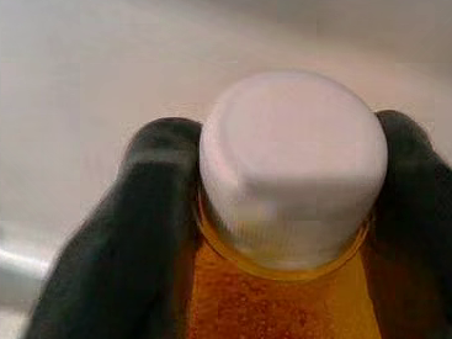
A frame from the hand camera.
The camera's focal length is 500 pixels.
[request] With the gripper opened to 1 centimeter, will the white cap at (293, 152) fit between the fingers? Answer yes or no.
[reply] no
